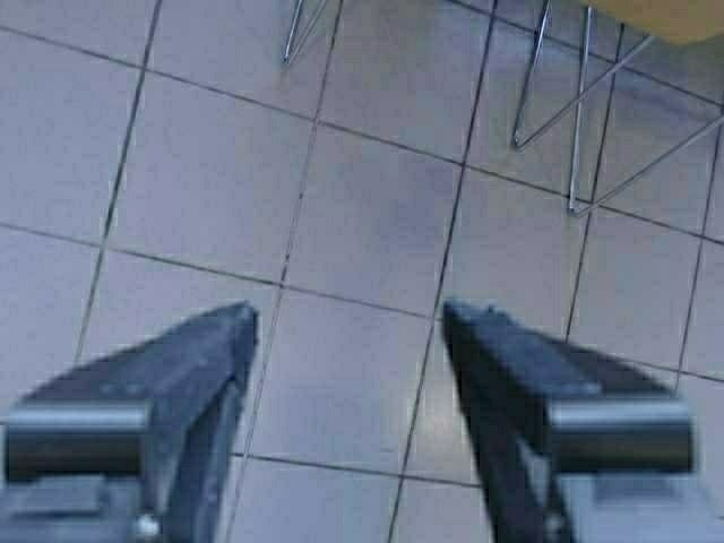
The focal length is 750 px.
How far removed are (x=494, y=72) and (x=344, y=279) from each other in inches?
18.50

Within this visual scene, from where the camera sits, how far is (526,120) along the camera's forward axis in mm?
1386

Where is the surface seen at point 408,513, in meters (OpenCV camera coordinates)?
(0.079, 0.399, 1.353)

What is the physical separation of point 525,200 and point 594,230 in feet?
0.541

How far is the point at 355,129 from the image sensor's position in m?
1.281

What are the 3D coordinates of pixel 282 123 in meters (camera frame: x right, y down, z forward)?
(-0.137, -0.279, 1.241)

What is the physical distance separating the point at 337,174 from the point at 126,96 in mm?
359

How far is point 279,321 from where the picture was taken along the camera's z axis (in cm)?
126.0

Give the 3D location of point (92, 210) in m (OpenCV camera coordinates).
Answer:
(-0.421, -0.125, 1.154)

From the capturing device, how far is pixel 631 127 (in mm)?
1452

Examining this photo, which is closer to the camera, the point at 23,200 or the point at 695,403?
the point at 23,200

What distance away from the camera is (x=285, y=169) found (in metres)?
1.246

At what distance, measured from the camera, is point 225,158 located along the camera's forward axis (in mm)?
1214

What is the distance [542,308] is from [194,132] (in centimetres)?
71.1

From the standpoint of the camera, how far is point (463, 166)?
1351 mm

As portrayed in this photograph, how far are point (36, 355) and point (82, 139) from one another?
0.337 metres

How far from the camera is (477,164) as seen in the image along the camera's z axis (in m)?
1.360

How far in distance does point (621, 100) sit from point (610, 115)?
0.041 m

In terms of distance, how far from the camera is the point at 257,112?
1.227 metres
